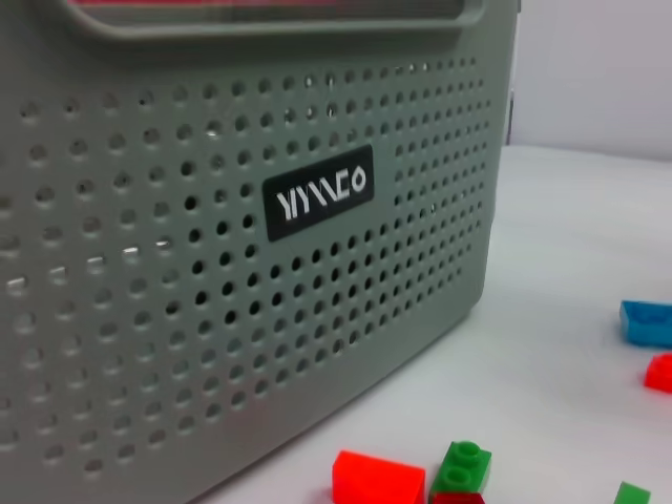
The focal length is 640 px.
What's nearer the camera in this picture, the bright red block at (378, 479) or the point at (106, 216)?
the point at (106, 216)
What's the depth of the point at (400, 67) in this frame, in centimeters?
25 cm
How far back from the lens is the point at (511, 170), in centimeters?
72 cm
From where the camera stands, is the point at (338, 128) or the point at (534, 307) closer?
the point at (338, 128)
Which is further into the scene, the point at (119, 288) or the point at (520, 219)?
the point at (520, 219)
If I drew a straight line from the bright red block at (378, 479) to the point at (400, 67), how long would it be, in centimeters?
15 cm
